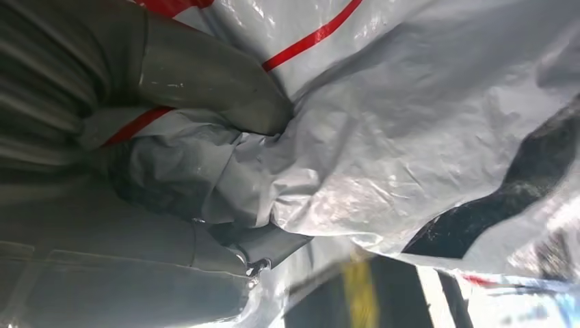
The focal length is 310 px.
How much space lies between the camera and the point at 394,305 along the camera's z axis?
0.907 ft

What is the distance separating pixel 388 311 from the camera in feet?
0.90

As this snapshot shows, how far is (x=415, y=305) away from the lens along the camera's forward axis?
0.28 metres

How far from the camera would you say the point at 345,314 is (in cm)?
27.4
